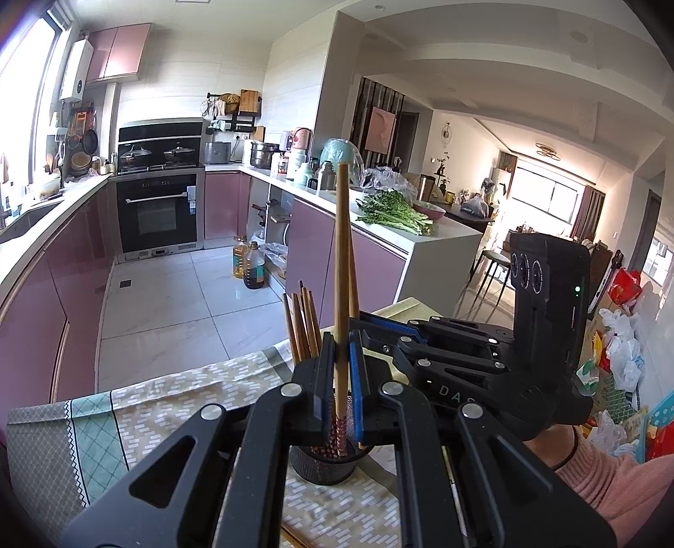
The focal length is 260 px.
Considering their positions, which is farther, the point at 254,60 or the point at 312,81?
the point at 254,60

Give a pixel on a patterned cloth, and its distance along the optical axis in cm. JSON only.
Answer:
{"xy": [177, 401], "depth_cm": 27.6}

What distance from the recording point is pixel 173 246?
201.4 cm

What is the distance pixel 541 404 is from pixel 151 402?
16.31 inches

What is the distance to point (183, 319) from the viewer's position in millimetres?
1398

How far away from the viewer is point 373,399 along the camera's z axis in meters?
0.080

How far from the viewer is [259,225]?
1929 millimetres

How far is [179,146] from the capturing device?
185.9cm

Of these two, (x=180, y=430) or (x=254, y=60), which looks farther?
(x=254, y=60)

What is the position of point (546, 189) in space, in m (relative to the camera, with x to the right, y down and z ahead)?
(5.317, -2.149, 4.825)

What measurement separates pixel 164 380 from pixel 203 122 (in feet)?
8.620

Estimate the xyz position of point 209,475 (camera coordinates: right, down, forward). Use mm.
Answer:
(-34, 53, 46)

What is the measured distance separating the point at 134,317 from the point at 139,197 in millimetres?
1035

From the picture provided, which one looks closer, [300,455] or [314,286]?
[300,455]

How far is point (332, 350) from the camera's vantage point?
10.8cm

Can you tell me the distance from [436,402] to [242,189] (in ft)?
7.802

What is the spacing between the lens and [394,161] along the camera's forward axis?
12.240 ft

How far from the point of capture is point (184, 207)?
76.17 inches
